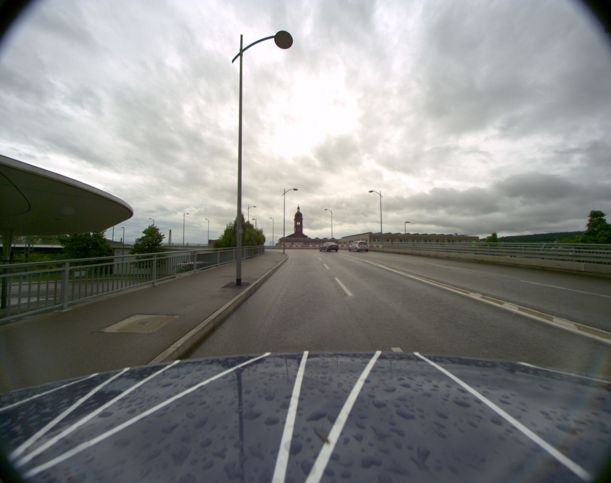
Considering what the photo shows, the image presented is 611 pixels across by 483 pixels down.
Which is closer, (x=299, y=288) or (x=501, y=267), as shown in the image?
(x=299, y=288)

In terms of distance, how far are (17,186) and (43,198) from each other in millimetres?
1444

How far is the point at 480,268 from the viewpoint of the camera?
11.9 m

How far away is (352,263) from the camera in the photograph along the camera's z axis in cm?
1504

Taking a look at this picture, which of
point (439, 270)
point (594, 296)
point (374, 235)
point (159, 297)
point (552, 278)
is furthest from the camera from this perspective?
point (374, 235)

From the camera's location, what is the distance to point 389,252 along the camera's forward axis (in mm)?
26902

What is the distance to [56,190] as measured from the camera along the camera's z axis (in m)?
8.99

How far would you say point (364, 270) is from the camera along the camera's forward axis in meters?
11.5

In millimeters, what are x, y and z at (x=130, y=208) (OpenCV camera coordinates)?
(-11676, -2310, 14183)

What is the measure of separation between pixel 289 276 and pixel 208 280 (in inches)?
147

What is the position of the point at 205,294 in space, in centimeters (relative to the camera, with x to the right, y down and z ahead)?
(-297, 149, 631)

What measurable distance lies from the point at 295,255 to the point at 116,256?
46933mm

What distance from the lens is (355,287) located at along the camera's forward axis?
769cm

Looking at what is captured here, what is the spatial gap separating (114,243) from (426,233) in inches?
3589

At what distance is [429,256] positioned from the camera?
19.1 meters

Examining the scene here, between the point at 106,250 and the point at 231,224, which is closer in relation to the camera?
the point at 231,224

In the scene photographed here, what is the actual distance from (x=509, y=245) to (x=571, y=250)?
98.3 inches

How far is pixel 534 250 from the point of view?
10.7 metres

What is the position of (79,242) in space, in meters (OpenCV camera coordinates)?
(-42.33, -0.23, 39.97)

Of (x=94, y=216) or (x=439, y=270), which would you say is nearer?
(x=439, y=270)

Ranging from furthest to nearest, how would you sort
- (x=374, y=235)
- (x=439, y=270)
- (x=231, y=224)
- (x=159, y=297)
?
(x=374, y=235) > (x=231, y=224) > (x=439, y=270) > (x=159, y=297)

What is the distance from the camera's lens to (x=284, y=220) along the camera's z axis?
27883 mm

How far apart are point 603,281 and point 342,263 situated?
1124cm
